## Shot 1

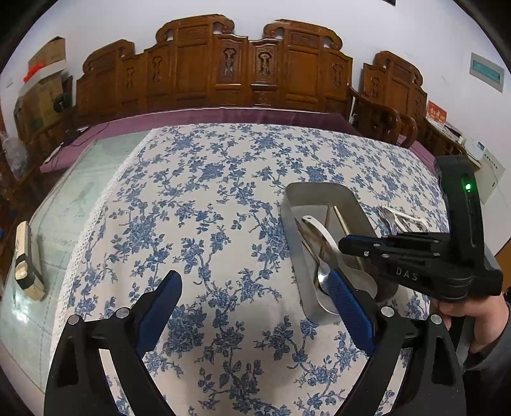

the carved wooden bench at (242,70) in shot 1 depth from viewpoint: 96.8 centimetres
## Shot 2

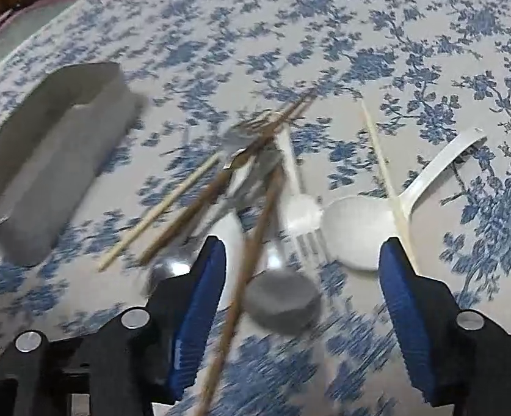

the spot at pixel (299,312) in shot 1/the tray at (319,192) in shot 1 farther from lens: The tray at (319,192) in shot 1
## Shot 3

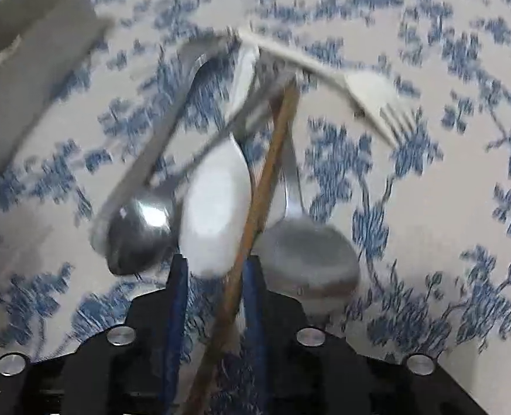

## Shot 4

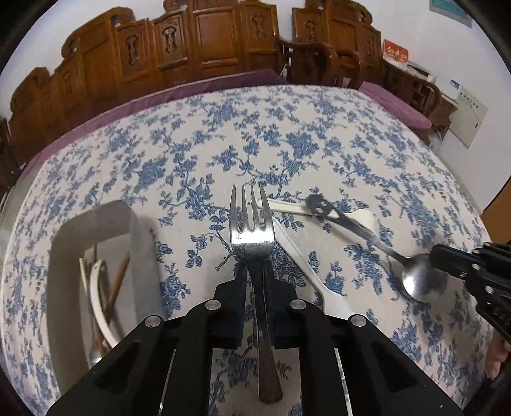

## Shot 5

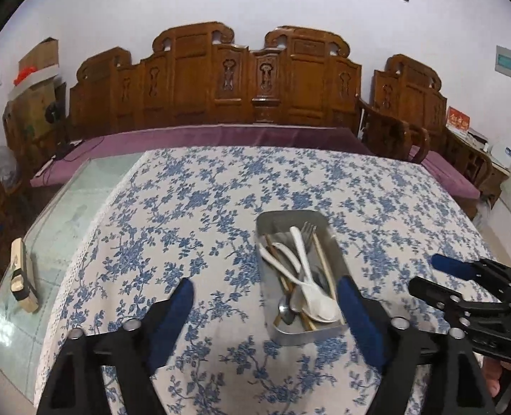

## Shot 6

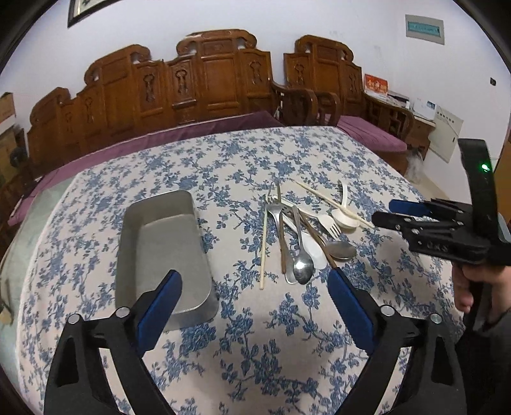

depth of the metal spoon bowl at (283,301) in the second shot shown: 20.4 centimetres
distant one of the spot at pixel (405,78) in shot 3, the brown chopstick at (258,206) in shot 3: The spot at pixel (405,78) in shot 3
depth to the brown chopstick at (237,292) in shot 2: 22.4 centimetres
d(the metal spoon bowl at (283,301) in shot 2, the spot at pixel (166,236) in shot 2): 10.0 centimetres
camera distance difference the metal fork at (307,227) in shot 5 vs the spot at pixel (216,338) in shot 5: 14.2 centimetres
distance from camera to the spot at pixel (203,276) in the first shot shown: 24.9 centimetres
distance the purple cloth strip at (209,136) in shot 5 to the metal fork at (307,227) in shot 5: 84.9 centimetres
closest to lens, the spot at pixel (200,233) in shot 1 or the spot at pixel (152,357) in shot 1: The spot at pixel (152,357) in shot 1
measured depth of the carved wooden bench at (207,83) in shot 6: 101.6 centimetres
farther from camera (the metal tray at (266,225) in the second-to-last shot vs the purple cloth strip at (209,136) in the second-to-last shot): The purple cloth strip
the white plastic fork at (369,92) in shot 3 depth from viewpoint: 17.3 centimetres
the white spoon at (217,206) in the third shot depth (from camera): 15.1 centimetres
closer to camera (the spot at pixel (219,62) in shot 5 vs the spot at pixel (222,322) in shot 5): The spot at pixel (222,322) in shot 5
